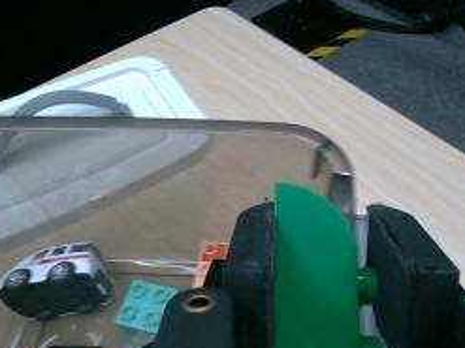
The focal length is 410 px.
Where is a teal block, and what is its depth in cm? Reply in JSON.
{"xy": [140, 315], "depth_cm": 26.7}
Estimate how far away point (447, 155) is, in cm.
38.3
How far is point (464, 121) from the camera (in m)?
1.315
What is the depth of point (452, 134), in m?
1.283
